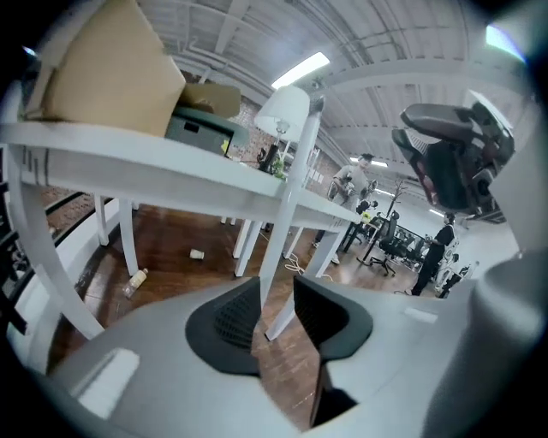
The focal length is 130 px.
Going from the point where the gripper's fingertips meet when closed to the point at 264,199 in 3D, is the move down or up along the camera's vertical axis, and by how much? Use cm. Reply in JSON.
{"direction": "up", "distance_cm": 7.5}

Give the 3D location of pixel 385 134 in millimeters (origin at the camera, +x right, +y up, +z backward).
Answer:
(2497, 1816, -2112)

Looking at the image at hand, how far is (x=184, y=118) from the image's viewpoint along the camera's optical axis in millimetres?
239

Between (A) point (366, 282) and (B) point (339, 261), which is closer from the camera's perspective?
(A) point (366, 282)

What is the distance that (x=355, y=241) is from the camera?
12.646ft

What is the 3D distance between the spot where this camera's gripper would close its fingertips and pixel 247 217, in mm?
109

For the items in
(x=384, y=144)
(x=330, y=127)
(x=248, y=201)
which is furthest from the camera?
(x=330, y=127)

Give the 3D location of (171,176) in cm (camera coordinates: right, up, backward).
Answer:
(-10.5, 3.9, -10.9)

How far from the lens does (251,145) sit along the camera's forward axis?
2.827 metres

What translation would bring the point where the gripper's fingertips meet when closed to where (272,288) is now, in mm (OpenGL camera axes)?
(-27, -529, -827)

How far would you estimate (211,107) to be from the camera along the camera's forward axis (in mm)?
259

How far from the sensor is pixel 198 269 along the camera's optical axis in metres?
0.823

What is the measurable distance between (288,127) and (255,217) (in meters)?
0.391

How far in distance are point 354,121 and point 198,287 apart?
419.8 centimetres

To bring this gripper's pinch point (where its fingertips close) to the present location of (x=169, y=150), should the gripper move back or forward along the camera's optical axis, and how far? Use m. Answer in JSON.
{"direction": "back", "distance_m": 0.022}

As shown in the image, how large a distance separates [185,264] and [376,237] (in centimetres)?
299.7

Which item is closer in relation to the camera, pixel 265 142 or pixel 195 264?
pixel 195 264

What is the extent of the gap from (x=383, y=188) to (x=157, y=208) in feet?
22.581

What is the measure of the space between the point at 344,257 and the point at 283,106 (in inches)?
97.56

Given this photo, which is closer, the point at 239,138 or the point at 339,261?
the point at 239,138

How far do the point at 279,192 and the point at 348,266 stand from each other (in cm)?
220.9

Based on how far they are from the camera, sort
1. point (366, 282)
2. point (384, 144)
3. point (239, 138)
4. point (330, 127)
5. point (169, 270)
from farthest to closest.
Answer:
point (330, 127), point (384, 144), point (366, 282), point (169, 270), point (239, 138)

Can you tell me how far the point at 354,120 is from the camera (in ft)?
8.202

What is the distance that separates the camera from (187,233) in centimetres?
114.8

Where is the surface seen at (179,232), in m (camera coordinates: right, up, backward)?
(-0.951, -0.174, -1.112)

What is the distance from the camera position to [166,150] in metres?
0.087

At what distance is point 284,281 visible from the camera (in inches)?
41.93
